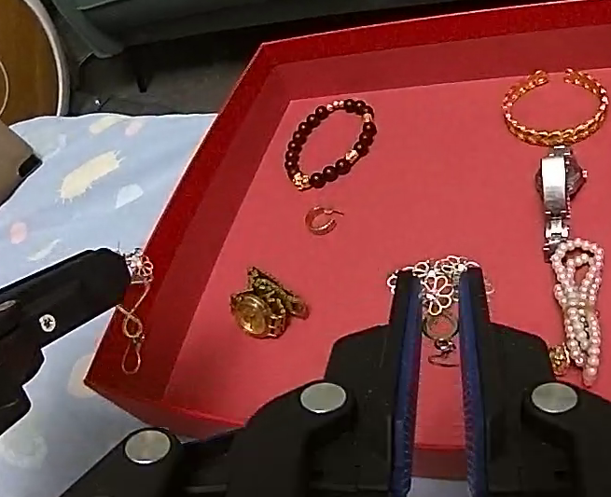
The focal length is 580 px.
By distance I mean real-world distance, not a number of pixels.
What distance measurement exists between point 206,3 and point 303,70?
70.1 centimetres

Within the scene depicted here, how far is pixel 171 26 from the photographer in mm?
1083

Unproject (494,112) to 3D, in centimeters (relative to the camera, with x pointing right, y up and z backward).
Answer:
(10.6, 7.6, -30.3)

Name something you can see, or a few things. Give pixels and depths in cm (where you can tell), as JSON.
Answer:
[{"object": "gold watch", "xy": [266, 304], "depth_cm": 27.0}, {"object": "similar flower-link chain", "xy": [438, 293]}]

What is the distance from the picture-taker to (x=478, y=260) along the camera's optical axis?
0.25 meters

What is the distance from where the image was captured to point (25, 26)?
1087mm

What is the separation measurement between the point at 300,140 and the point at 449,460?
22.6 centimetres

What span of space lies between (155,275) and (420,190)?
0.14 m

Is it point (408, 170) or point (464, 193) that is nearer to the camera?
point (464, 193)

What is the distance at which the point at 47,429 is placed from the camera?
29.6 cm

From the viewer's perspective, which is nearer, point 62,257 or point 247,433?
point 247,433

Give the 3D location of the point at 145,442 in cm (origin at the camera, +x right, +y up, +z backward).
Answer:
(-2.4, -2.9, -7.9)

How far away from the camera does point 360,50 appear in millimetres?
335

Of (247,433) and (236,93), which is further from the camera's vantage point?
(236,93)

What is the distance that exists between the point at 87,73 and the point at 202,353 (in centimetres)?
143.7

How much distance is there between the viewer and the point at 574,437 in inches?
2.75

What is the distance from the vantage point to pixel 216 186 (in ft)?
1.05

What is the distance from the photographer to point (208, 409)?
26.3cm
